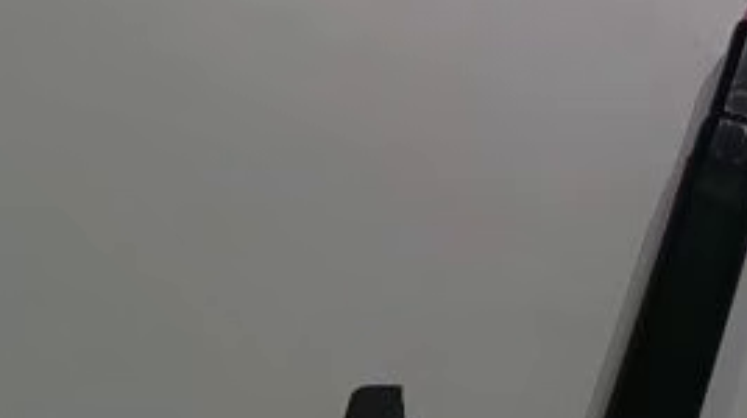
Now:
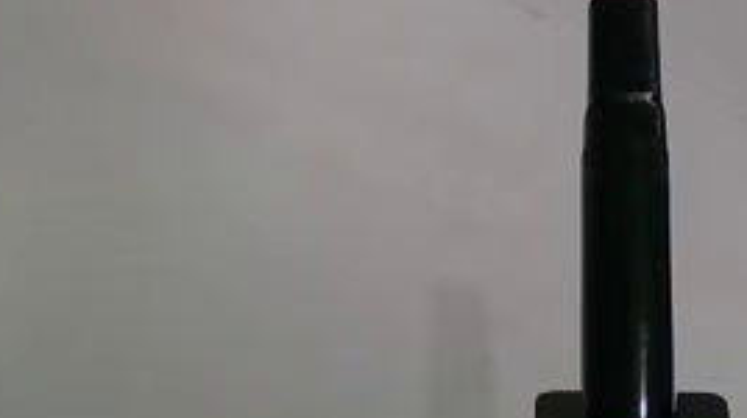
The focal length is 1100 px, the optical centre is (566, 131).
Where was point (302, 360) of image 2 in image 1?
[201, 41]
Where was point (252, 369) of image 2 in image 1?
[142, 64]
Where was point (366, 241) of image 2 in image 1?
out of view
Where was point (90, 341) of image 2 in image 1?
out of view
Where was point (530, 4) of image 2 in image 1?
out of view
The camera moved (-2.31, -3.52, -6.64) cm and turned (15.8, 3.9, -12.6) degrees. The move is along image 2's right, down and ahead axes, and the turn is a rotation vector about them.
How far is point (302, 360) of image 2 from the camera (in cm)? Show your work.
In image 1: (201, 41)
Lens distortion: small
With the camera's turn undone = (201, 41) rotated by (-15.8, -3.9, 12.6) degrees = (109, 257)
Disparity in x = 109 - 302 = -193 px
Pixels from centre = 109 - 566 = -457 px
Depth = (focal length * move right - pixels from centre * move ahead) / disparity = (1100 * (-2.31) - (-457) * (-6.64)) / (-193) = (-2541 - 3034.48) / (-193) = -5575.48 / (-193) = 28.9 cm
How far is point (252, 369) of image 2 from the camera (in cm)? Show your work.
In image 1: (142, 64)
Lens distortion: small
With the camera's turn undone = (142, 64) rotated by (-15.8, -3.9, 12.6) degrees = (41, 267)
Disparity in x = 41 - 252 = -211 px
Pixels from centre = 41 - 566 = -525 px
Depth = (focal length * move right - pixels from centre * move ahead) / disparity = (1100 * (-2.31) - (-525) * (-6.64)) / (-211) = (-2541 - 3486) / (-211) = -6027 / (-211) = 28.6 cm
